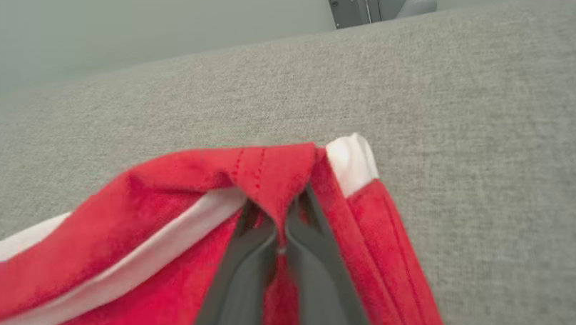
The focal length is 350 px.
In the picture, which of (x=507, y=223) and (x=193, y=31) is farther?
(x=193, y=31)

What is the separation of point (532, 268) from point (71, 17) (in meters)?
0.674

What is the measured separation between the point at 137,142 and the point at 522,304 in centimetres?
17.7

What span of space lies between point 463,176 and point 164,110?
157 millimetres

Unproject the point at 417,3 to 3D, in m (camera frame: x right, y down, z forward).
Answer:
(0.170, -0.208, 0.462)

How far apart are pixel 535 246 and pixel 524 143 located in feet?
0.123

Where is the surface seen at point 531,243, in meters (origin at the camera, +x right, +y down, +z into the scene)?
(0.068, 0.023, 0.101)

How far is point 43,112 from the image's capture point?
245 mm

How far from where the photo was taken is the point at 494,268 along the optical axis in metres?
0.100

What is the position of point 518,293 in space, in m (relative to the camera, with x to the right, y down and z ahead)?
(0.060, 0.034, 0.094)

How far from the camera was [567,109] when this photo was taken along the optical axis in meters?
0.125

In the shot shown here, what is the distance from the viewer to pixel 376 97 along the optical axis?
0.510 ft

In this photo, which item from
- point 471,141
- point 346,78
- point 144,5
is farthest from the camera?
point 144,5

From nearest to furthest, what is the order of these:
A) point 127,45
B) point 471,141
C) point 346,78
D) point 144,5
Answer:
point 471,141 → point 346,78 → point 144,5 → point 127,45

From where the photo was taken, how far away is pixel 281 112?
0.167 metres

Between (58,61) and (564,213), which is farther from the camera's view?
(58,61)

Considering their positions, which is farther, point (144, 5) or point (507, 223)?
point (144, 5)

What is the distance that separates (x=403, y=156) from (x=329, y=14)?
0.418 m

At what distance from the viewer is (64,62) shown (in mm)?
613

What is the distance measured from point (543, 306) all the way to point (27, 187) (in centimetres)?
23.4

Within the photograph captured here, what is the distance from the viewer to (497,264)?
10.0 cm

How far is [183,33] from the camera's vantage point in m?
0.557

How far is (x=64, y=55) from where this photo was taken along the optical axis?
23.79 inches
